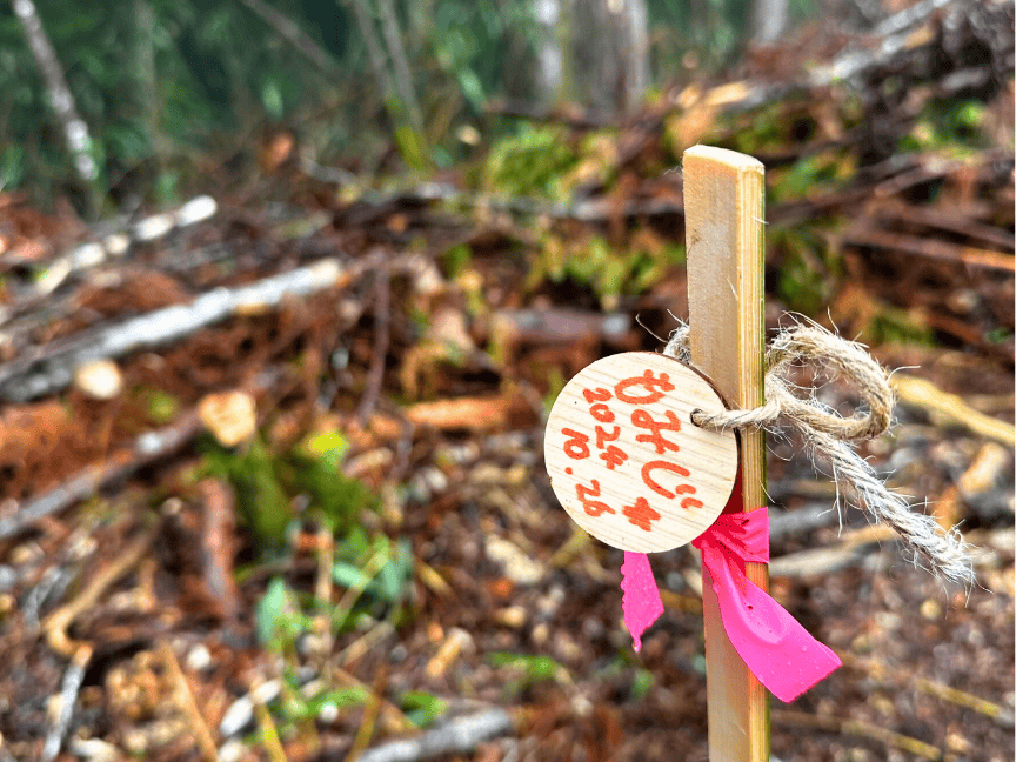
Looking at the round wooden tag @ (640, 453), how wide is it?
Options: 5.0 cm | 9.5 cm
5.0 cm
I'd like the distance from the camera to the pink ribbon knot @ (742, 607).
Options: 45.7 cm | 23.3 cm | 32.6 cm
23.3 cm
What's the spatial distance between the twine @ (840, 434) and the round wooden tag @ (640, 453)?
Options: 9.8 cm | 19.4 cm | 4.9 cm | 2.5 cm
4.9 cm
